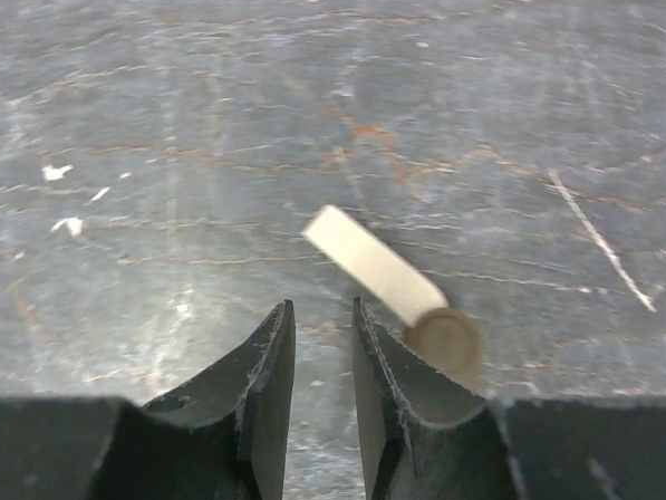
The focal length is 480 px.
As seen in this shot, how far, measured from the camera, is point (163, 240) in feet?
0.661

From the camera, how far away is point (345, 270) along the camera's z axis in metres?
0.198

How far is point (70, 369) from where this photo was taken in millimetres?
198

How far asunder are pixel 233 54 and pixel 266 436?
0.567 ft

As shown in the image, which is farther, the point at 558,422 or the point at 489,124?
the point at 489,124

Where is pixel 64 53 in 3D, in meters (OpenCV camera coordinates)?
(-0.118, -0.086, 0.210)

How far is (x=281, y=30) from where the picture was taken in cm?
20.8

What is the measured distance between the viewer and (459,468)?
4.5 centimetres

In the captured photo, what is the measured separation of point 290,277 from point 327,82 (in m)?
0.084

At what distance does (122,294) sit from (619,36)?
23.5 cm

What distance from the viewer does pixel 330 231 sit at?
7.75 inches

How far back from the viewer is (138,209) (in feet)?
0.666

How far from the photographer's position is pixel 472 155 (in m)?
0.201

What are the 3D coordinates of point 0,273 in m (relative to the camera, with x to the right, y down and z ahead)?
(-0.142, 0.010, 0.202)

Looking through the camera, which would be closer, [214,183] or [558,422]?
[558,422]

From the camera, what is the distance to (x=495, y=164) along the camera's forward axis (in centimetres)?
20.0

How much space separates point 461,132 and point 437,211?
35 mm

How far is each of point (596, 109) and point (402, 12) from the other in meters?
0.091

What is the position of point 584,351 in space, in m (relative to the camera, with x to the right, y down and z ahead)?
(0.101, 0.041, 0.192)

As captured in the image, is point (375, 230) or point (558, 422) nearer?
point (558, 422)

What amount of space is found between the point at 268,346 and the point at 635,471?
0.268 ft
